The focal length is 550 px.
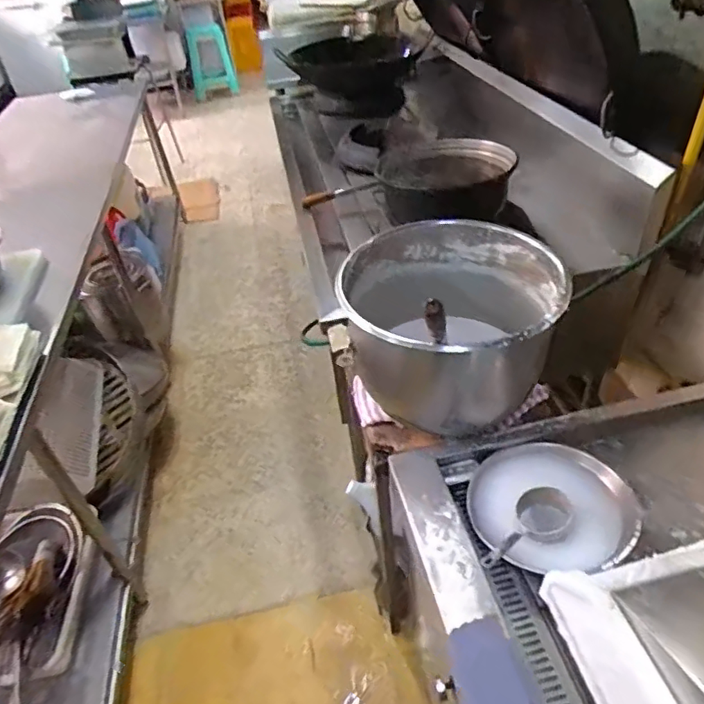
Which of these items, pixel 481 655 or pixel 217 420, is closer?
pixel 481 655

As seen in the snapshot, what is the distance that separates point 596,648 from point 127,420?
1.530 meters

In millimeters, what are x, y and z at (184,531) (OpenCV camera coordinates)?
(-576, 619, 1895)

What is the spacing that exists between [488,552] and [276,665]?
40.83 inches

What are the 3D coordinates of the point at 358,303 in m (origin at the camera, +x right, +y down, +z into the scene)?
(0.013, -0.095, 1.068)

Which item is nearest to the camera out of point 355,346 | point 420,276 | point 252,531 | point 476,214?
point 355,346

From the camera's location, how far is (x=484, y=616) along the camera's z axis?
0.760 m

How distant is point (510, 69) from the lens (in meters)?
2.252

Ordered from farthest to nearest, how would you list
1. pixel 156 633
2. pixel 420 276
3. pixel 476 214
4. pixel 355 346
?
pixel 156 633, pixel 476 214, pixel 420 276, pixel 355 346

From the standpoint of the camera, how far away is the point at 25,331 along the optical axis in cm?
122.2

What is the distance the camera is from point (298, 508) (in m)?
1.956

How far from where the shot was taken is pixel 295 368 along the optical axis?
268.8 centimetres

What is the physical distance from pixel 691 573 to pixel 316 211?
1566 mm

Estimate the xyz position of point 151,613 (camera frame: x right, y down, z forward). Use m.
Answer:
(-0.611, 0.797, 1.676)

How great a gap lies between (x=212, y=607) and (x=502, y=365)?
1304 millimetres

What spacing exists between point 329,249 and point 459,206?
0.675 meters

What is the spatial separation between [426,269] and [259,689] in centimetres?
124.1

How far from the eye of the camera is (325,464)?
204.3 centimetres

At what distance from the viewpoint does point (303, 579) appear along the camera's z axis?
176.9 cm

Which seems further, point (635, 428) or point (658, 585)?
point (635, 428)

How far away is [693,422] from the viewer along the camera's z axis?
3.471 feet

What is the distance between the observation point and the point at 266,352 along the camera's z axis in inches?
105.13
